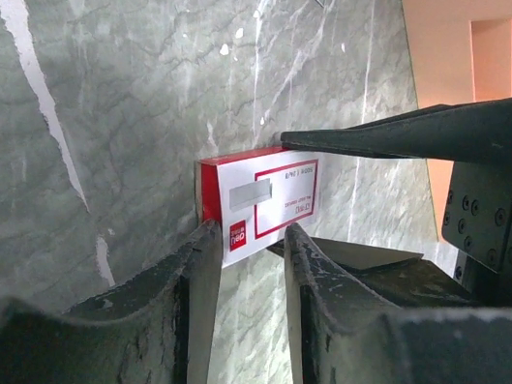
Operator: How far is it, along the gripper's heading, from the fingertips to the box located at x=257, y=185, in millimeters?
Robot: Approximately 20 mm
